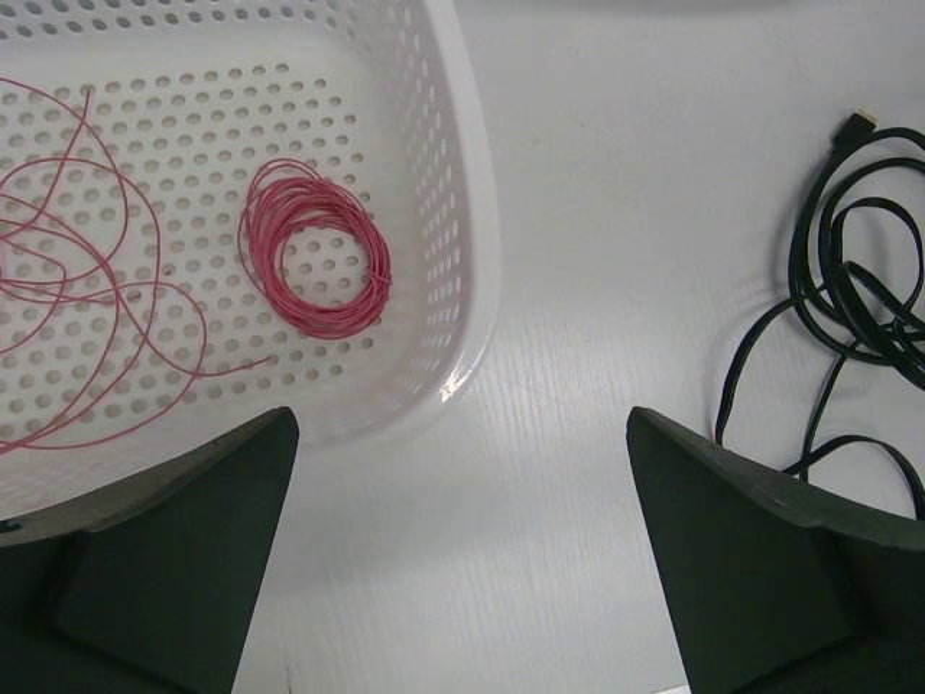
The tight pink coil at (312, 249) sits 0.173 m from the gripper's fingertips.
